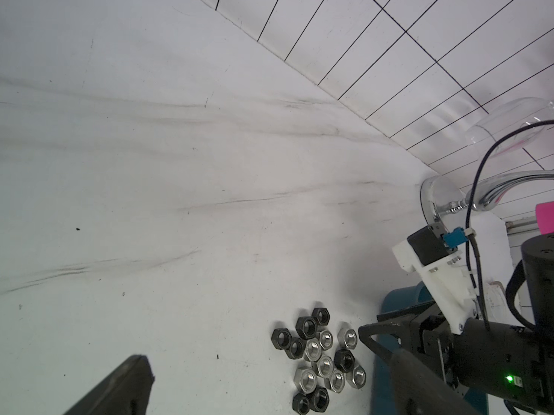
how far is the small silver nut at column 306, row 379 away from the gripper tips
Tell me briefly.
Answer: The small silver nut at column 306, row 379 lies roughly 0.251 m from the fingertips.
how far r the fingers from the black nut at column 344, row 360
Tell me briefly.
Answer: The separation between the fingertips and the black nut at column 344, row 360 measures 0.292 m.
